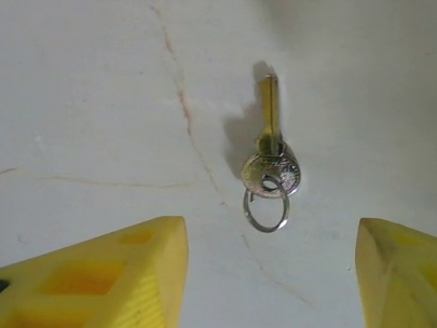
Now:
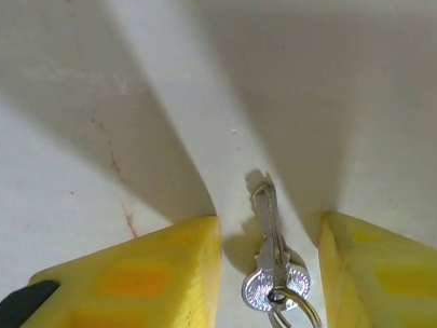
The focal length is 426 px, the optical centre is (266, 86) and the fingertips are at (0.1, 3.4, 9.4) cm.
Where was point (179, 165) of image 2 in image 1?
[211, 46]
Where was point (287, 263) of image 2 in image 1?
[281, 153]
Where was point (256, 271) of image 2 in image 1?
[254, 155]
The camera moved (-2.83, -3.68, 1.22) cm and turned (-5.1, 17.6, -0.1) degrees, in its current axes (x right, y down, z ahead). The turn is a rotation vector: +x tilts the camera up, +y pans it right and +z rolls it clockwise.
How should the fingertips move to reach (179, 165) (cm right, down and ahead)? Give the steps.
Same point in image 1: (211, 46)
Lens distortion: small
Without the rotation = (211, 46) rotated by (5.1, -17.6, 0.1) degrees = (66, 1)
Disparity in y = 1 - 165 = -164 px
Pixels from centre = 1 - 86 = -85 px
Depth = (focal length × move down - pixels from centre × move ahead) / disparity = (426 × (-3.68) - (-85) × 1.22) / (-164) = (-1567.68 - (-103.7)) / (-164) = -1463.98 / (-164) = 8.9 cm
Right of the camera = (x - centre x) × depth / focal length = (179 - 266) × 8.9 / 426 = -1.8 cm
Down from the camera = (y - centre y) × depth / focal length = (165 - 86) × 8.9 / 426 = 1.7 cm
Offset = (right, down, depth) - fingertips = (-1.8, 1.7, 8.9) - (0.1, 3.4, 9.4) = (-1.9, -1.7, -0.5) cm
Between the fingers? maybe
